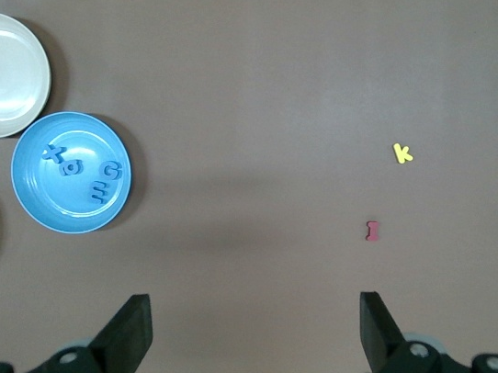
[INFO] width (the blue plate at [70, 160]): 198 mm
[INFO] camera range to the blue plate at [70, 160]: 589 mm
